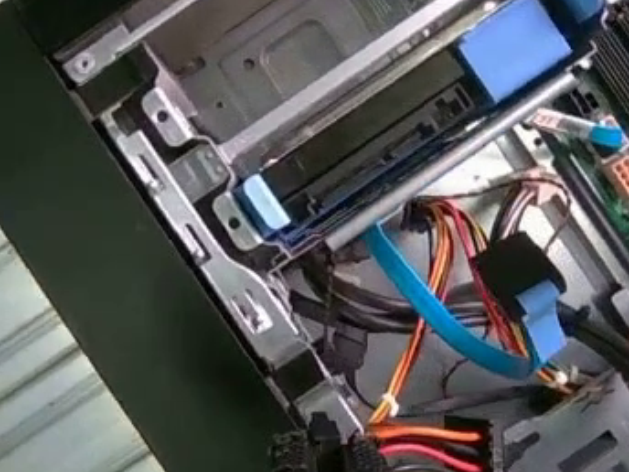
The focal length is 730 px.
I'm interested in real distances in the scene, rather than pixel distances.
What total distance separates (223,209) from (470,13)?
93 millimetres

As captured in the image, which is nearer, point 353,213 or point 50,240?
point 50,240

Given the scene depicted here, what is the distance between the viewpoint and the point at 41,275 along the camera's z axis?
0.623ft

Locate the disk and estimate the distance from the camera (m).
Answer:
(397, 128), 0.210 m

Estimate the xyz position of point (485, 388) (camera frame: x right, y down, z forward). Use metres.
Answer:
(0.084, 0.075, 0.366)

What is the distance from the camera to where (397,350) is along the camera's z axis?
0.369 metres

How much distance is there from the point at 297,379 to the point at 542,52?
0.115 meters

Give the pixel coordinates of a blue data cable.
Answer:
(439, 319)

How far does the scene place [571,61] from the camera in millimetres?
217

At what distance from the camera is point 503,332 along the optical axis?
301 mm

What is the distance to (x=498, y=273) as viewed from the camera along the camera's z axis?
0.522 feet

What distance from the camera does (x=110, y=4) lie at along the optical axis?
0.609 ft

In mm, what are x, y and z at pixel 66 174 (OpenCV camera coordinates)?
(-66, -16, 189)

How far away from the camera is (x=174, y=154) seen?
0.208 m

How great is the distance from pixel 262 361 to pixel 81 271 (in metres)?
0.054

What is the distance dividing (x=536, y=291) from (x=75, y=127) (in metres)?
0.121

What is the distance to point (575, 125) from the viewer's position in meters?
0.302

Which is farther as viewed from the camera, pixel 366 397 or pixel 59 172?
pixel 366 397

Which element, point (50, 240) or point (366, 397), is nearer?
point (50, 240)
